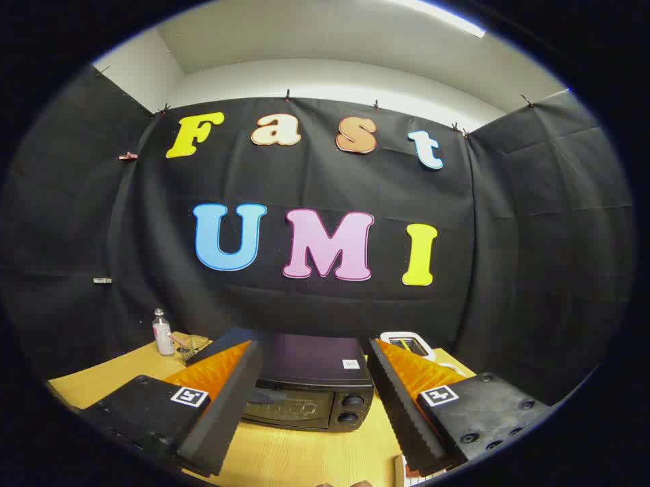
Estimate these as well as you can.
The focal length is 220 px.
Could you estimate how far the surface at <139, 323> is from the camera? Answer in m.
0.708 m
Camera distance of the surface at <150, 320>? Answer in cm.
73.0 cm
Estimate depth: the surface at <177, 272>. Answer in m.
0.788 m
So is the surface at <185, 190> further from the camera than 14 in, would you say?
Yes
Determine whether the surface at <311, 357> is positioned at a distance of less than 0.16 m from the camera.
No
